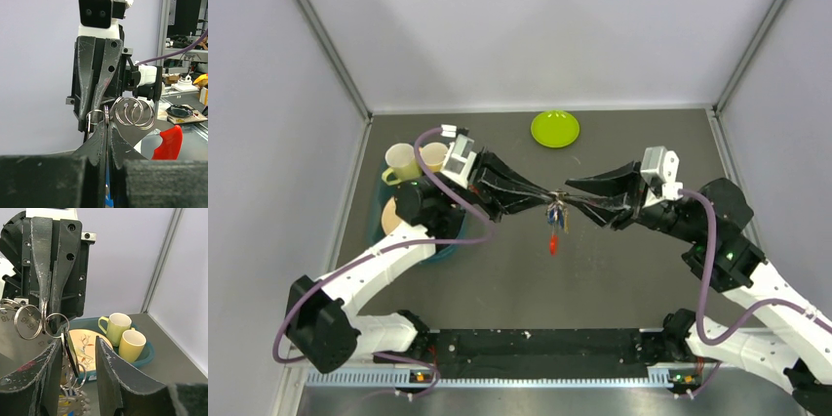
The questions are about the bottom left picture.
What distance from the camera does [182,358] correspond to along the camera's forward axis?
822mm

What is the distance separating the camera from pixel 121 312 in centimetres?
106.1

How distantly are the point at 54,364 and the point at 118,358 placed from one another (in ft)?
0.110

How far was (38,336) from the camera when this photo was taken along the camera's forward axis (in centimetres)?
13.7

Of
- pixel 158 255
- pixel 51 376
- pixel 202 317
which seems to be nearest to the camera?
pixel 51 376

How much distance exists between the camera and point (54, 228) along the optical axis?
0.201m

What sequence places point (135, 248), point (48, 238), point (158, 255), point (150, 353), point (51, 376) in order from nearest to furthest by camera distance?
point (51, 376) → point (48, 238) → point (150, 353) → point (135, 248) → point (158, 255)

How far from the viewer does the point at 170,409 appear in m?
0.033

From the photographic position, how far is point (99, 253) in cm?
83.0

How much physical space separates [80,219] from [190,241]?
0.434 metres

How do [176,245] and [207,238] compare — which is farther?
[176,245]

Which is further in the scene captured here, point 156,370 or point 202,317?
point 202,317

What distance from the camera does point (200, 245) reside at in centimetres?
79.1

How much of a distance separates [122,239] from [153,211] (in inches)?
6.11

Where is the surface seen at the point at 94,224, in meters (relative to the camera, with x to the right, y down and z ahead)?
(-0.034, -0.324, 0.756)

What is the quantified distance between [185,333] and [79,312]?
76.0 centimetres

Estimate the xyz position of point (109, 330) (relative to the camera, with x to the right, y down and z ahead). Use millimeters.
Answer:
(20, 68, 765)

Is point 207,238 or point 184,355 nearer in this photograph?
point 207,238

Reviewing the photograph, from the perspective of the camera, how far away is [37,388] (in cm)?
6.5

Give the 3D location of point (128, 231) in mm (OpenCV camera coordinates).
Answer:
(98, -320, 827)

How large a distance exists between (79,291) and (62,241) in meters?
0.054

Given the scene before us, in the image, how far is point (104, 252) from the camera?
836mm

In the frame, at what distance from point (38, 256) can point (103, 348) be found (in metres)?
0.113
